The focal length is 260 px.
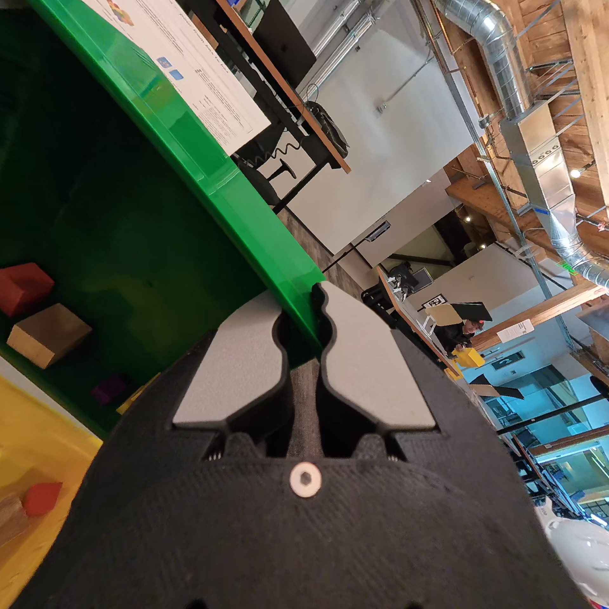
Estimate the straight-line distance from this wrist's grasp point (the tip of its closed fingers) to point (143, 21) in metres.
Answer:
0.561

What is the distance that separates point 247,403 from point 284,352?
23 mm

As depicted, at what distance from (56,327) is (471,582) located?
290mm

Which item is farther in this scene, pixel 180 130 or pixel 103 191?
pixel 103 191

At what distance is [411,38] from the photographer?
333.3cm

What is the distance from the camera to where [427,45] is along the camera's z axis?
3375 mm

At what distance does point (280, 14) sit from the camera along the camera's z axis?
125.9 centimetres

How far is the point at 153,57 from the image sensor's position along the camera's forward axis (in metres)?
0.394

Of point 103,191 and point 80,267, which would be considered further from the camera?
point 80,267

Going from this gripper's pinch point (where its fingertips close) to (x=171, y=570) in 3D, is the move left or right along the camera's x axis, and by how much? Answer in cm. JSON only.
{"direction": "left", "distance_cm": 2.1}

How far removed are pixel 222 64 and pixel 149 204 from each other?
1.677ft

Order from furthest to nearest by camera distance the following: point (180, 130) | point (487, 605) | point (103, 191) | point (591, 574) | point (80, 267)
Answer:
point (591, 574)
point (80, 267)
point (103, 191)
point (180, 130)
point (487, 605)

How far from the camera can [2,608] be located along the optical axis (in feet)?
0.705

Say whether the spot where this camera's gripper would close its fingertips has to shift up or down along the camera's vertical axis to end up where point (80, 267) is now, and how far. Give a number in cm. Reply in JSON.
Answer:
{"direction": "up", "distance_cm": 2.2}

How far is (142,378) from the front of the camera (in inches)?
9.54

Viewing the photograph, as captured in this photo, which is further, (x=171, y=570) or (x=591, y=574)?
(x=591, y=574)

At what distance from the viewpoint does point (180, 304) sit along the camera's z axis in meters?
0.216

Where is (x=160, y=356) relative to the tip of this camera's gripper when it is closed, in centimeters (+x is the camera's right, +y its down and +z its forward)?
(-13.2, 5.7, 8.9)

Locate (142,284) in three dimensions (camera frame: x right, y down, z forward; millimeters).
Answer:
(-137, -17, 216)

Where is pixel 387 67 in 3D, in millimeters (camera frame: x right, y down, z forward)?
(1128, -3236, 3487)

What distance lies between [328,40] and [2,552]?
4657mm

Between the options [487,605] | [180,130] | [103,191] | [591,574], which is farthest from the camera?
[591,574]

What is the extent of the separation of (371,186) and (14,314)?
484.4cm

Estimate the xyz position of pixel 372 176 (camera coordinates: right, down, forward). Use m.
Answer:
(1.148, -2.155, 4.292)

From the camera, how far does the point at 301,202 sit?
4503mm

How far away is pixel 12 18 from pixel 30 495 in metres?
0.399

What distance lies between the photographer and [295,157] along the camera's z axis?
3931 mm
